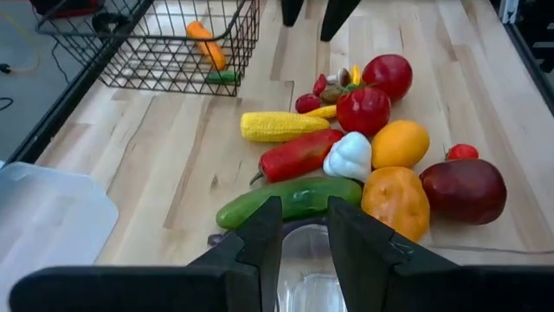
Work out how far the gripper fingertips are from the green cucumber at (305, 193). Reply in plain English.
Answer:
Estimated at 0.196 metres.
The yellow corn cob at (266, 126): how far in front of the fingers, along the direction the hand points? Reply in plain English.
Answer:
0.262 metres from the fingertips.
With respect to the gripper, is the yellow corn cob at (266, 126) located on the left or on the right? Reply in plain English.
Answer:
Left for the yellow corn cob at (266, 126).
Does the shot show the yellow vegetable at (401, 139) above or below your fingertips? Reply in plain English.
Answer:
The yellow vegetable at (401, 139) appears above the fingertips in the shot.
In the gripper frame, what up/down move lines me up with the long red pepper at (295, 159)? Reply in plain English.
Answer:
For the arm to point straight at the long red pepper at (295, 159), its up/down shift in the gripper's own frame is 0.061 metres down.
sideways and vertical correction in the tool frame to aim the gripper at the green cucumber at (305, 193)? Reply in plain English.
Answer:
Aligning the claw with the green cucumber at (305, 193) in gripper coordinates takes 0.017 metres right and 0.084 metres down.
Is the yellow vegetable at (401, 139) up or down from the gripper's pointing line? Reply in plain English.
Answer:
It's down.
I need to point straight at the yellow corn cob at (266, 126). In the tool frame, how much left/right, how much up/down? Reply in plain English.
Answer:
It's 0.028 metres left and 0.030 metres down in the gripper's frame.
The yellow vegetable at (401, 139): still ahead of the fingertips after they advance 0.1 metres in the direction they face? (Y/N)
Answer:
Y
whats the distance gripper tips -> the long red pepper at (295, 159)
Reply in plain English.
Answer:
I estimate 0.231 metres.
